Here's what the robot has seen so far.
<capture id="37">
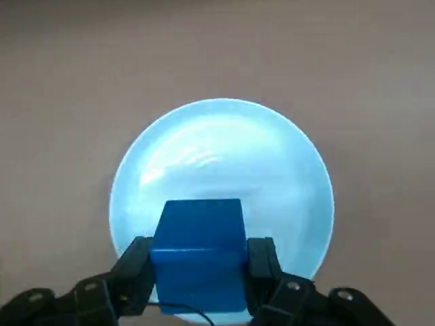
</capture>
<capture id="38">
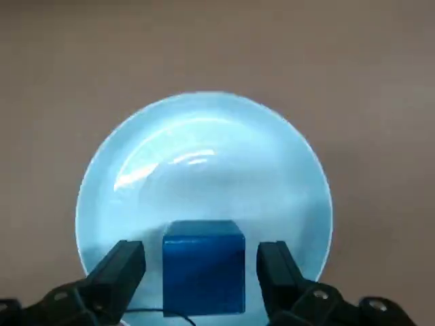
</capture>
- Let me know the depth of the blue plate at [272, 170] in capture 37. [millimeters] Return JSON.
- {"result_mm": 237}
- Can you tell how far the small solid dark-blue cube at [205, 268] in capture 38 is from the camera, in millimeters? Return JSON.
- {"result_mm": 155}
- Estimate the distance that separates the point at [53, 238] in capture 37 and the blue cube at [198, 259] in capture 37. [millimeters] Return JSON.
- {"result_mm": 171}
